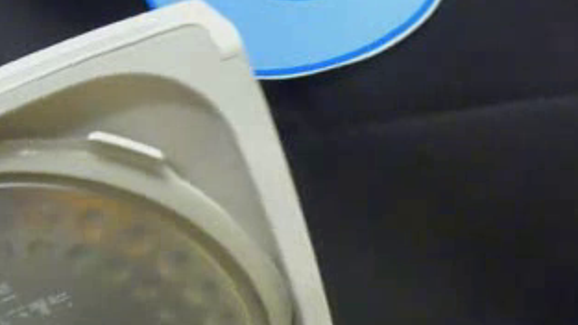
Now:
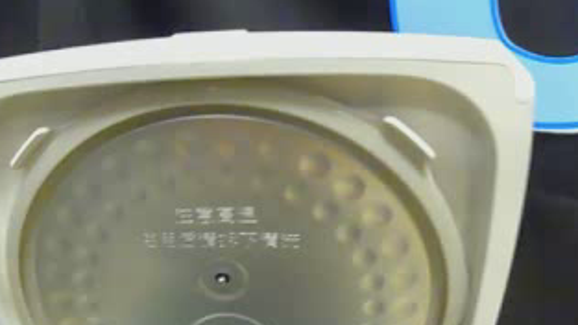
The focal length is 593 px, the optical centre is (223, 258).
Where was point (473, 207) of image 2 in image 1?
[241, 185]
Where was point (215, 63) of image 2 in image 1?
out of view
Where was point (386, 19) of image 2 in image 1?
[134, 13]
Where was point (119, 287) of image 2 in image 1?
out of view
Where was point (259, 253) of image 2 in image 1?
out of view
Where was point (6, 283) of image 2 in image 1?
out of view
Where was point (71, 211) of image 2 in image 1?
out of view
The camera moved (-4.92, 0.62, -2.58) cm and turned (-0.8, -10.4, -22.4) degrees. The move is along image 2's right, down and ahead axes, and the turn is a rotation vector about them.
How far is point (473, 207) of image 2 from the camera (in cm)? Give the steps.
Match in image 1: (241, 185)
Lens distortion: too large to triangulate
Estimated depth ≈ 21.8 cm
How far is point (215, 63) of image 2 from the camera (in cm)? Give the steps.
Match in image 1: out of view, so can't triangulate
Estimated depth ≈ 19.5 cm
